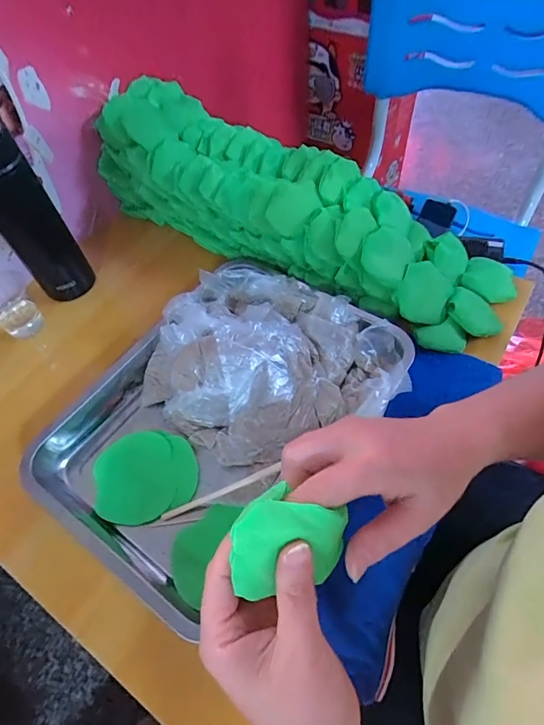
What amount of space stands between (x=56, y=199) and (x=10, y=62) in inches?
6.68

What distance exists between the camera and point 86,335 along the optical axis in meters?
0.653

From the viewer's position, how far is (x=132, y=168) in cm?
65.2

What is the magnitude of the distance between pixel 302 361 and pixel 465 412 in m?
0.179

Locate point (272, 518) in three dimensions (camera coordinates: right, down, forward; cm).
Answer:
(0.0, 7.7, 20.6)

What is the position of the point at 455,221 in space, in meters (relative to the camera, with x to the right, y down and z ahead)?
(0.361, -0.276, 0.820)

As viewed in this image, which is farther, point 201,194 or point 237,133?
point 237,133

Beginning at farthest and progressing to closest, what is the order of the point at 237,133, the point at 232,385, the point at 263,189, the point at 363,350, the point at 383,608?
the point at 237,133 > the point at 263,189 > the point at 363,350 > the point at 232,385 > the point at 383,608

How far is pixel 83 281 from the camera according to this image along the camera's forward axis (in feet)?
1.984

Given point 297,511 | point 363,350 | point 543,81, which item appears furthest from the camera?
point 543,81

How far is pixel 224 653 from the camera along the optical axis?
20.5 centimetres

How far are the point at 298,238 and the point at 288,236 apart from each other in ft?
0.044

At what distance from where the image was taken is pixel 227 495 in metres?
0.394

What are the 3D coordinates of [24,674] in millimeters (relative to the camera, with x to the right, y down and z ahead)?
(-457, 578, 774)

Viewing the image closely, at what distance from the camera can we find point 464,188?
2.101 metres

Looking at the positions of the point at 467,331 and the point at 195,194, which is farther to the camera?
the point at 195,194

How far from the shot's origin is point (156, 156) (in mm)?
602

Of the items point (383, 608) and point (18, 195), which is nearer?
point (383, 608)

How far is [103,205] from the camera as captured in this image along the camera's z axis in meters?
0.663

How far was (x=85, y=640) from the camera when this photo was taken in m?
0.357

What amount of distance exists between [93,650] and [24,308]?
1.448 ft

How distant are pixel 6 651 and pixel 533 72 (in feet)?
5.604

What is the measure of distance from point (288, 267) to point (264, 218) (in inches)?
2.68
